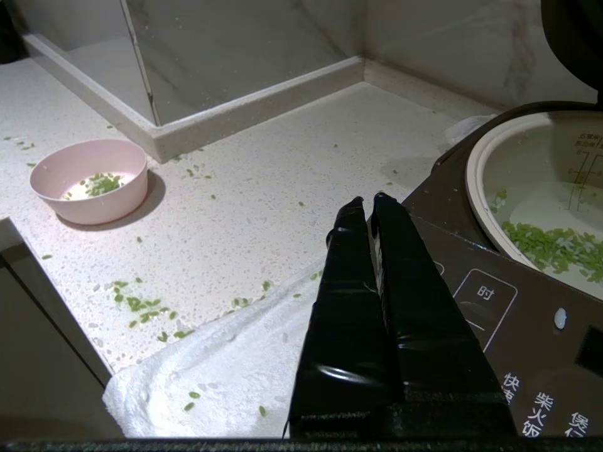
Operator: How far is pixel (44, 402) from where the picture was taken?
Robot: 66.6 cm
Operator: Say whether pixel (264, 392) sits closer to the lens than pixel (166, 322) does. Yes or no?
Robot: yes
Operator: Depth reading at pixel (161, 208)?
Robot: 49.0 cm
